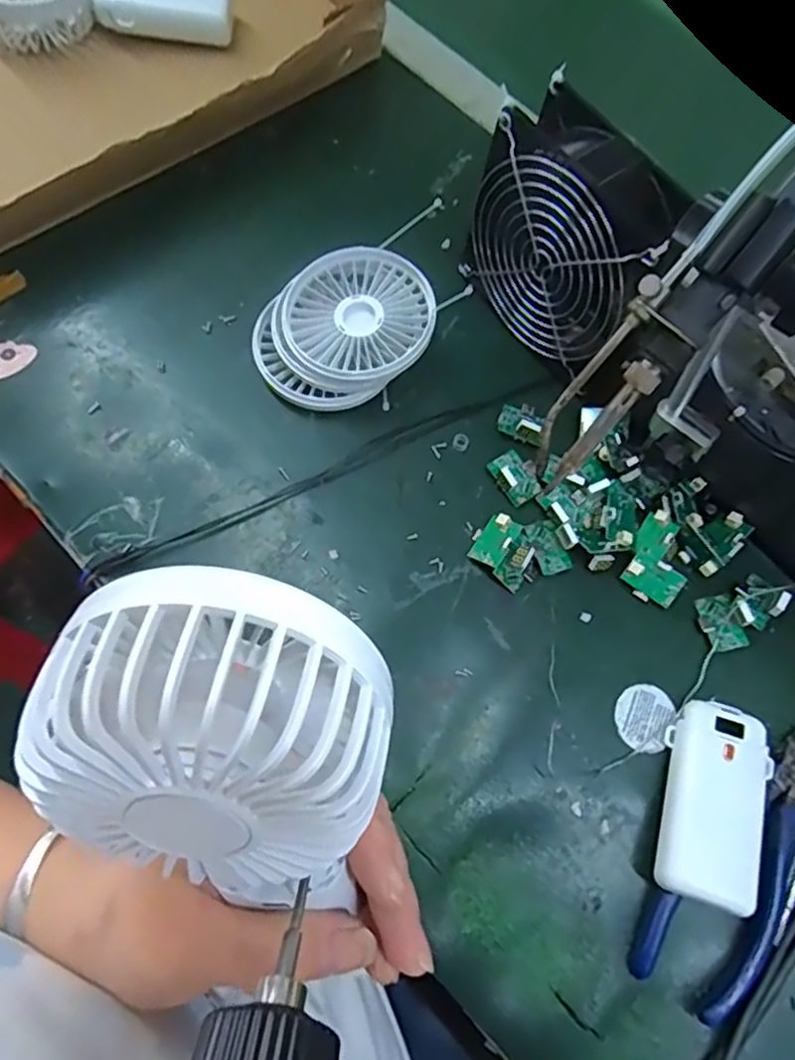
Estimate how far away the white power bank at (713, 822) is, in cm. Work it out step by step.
Endpoints: (725, 705), (701, 902)
True size: about 9.9 cm
Size in the image = sqrt((725 - 701)^2 + (902 - 705)^2) = 198 px
Focal length: about 650 px
Distance from the camera = focal length * true size / size in the image = 650 * 9.9 / 198 = 32.5 cm
